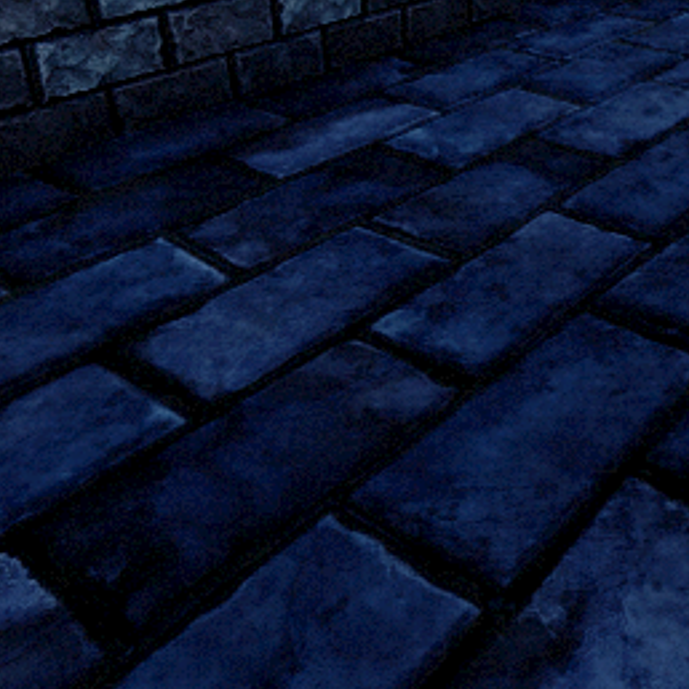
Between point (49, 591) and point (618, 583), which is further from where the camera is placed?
point (49, 591)

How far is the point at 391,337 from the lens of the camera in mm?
1549

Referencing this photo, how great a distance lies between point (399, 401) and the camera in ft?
4.55

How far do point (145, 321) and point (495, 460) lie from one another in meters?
0.75

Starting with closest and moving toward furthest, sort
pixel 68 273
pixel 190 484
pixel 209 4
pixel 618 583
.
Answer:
pixel 618 583, pixel 190 484, pixel 68 273, pixel 209 4

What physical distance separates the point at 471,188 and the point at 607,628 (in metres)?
1.27

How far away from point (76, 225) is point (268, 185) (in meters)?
0.44

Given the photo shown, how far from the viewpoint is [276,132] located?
7.88 ft

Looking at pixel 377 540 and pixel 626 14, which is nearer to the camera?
pixel 377 540

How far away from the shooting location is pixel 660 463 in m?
1.22

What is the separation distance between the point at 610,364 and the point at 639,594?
0.46m

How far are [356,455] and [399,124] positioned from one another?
136cm

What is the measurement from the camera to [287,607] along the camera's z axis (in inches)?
41.6

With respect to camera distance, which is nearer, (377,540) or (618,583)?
(618,583)

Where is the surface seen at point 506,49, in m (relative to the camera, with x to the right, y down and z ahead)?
(0.57, -1.04, 2.91)

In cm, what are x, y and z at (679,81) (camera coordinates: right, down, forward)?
(109, -86, 262)

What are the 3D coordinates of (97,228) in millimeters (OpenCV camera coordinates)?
(-524, -258, 1981)

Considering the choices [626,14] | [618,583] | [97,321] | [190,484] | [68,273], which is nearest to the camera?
[618,583]

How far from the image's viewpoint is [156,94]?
94.4 inches

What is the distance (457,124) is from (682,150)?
0.61 meters

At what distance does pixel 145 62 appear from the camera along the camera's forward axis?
7.68ft

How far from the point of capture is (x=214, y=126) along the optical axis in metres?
2.39

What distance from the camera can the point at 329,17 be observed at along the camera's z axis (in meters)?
2.71
